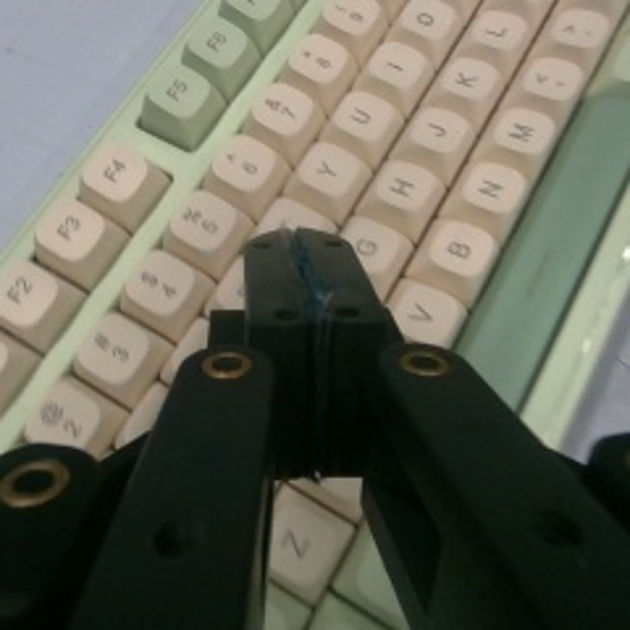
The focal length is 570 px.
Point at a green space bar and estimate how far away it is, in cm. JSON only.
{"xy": [515, 318], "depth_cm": 12.7}
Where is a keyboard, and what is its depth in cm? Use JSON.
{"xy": [465, 132], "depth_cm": 14.5}
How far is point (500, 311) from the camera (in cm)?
12.8
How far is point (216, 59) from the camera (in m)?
0.154
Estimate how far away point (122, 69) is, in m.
0.208
